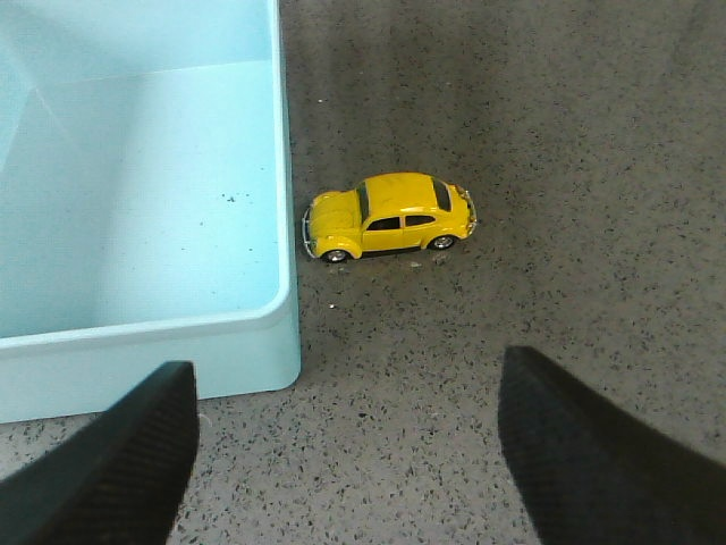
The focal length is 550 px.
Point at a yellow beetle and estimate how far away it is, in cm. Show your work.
Location: (397, 210)
Edges: (383, 174), (392, 250)
Apparent span = √((392 − 383)² + (250 − 174)²) = 77 px
True span ≈ 4.9 cm
Depth = focal length × true span ÷ apparent span = 550 × 4.9 ÷ 77 = 35.0 cm
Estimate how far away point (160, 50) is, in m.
0.466
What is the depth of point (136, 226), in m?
0.384
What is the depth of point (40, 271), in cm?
36.6
